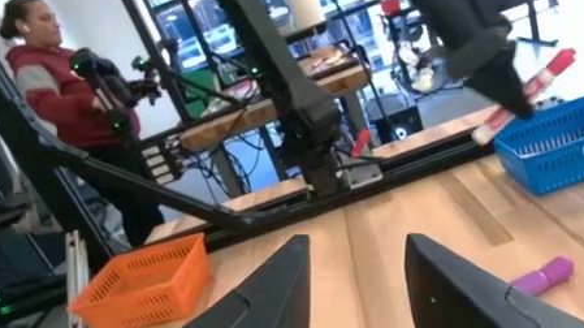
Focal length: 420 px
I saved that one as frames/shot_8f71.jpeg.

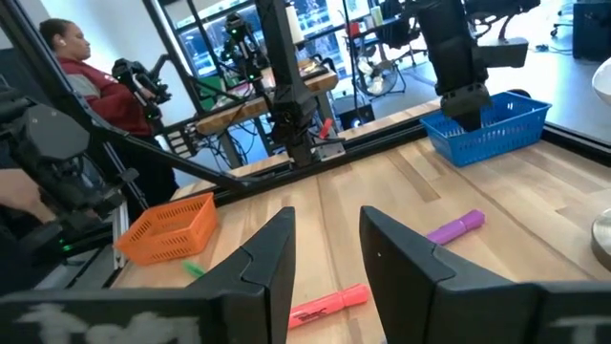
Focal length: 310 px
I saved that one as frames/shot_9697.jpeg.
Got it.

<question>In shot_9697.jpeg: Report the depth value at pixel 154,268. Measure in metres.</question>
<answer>Roughly 0.5 metres from the viewpoint.</answer>
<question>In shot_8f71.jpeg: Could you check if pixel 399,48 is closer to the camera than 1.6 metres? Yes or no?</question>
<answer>no</answer>
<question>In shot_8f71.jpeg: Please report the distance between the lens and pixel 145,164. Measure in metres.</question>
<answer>1.8 metres or so.</answer>
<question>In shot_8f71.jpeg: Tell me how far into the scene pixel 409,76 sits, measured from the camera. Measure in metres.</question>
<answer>Roughly 3.6 metres from the viewpoint.</answer>
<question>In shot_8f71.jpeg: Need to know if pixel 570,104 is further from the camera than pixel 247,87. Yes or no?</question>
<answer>no</answer>
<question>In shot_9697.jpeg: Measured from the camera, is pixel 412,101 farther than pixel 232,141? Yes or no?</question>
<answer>yes</answer>
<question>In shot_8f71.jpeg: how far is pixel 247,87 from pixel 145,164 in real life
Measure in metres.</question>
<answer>Around 0.6 metres.</answer>
